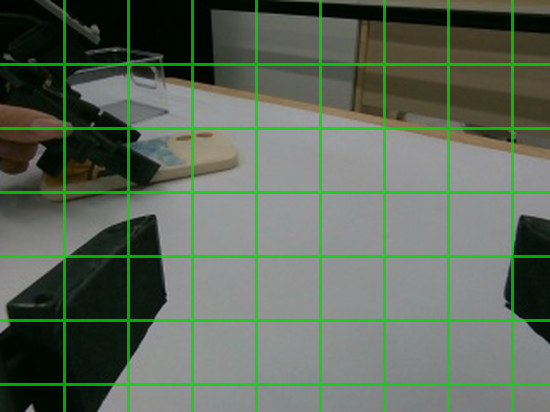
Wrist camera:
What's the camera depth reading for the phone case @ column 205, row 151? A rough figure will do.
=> Roughly 37 cm.
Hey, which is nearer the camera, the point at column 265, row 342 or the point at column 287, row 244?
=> The point at column 265, row 342.
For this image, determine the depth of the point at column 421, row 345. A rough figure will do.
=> Roughly 19 cm.
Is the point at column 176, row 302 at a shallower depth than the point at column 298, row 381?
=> Nope.
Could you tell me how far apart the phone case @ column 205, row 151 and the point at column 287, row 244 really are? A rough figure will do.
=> Roughly 15 cm.
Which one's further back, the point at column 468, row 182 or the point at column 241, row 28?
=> The point at column 241, row 28.
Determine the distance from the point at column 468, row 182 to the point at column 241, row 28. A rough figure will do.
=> Roughly 161 cm.
